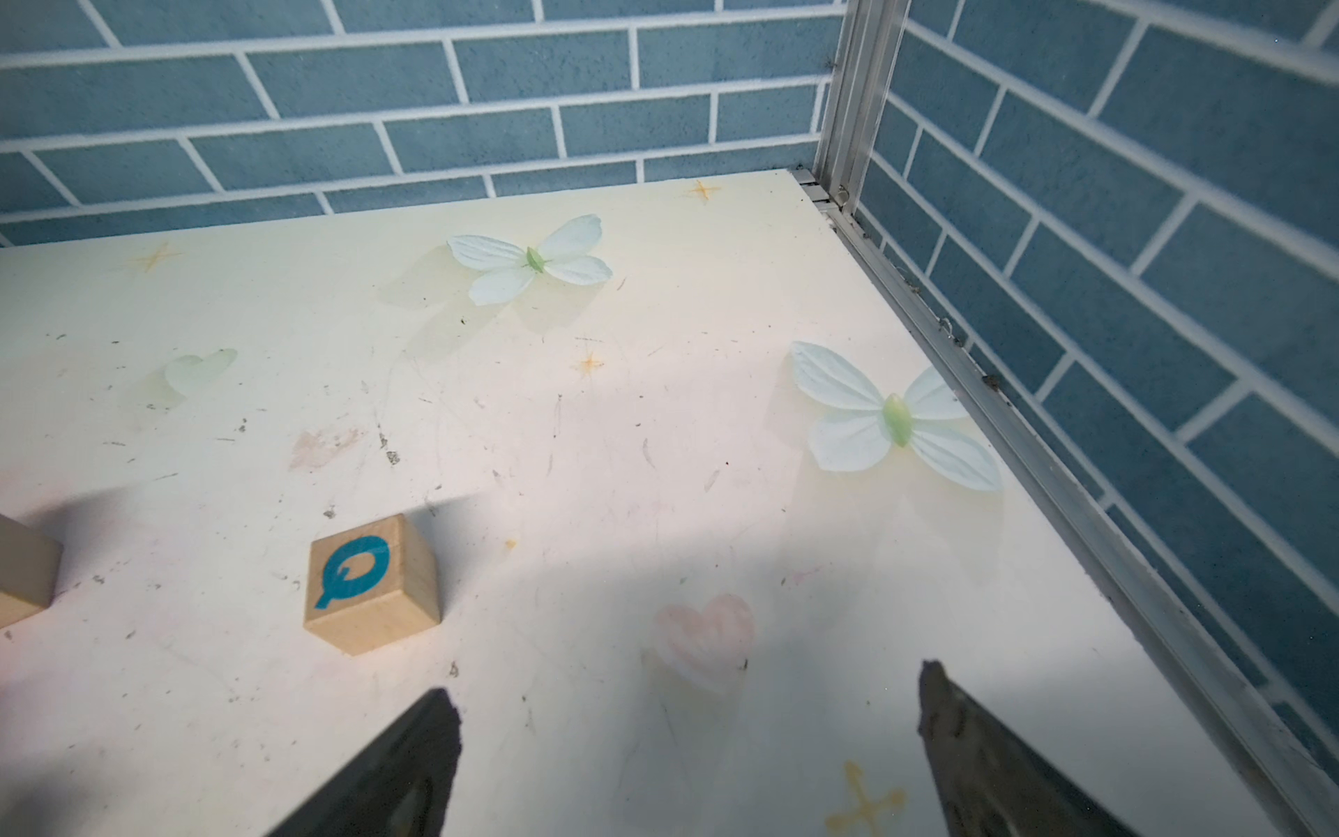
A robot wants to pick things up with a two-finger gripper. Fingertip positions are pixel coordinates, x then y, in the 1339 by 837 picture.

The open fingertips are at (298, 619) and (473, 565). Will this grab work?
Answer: Yes

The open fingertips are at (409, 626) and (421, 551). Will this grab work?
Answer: No

